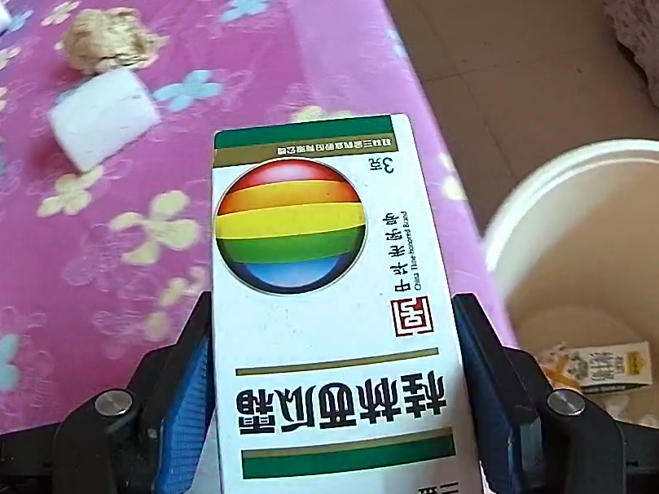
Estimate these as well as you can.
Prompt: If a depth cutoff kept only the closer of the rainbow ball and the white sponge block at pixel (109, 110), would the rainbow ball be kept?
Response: yes

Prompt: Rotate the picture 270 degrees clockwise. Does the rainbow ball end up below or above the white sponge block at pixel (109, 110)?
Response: above

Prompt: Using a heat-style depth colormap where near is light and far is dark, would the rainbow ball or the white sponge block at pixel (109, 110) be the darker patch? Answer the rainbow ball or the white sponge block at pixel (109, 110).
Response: the white sponge block

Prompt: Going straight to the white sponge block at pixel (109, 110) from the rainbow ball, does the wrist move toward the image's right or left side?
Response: left

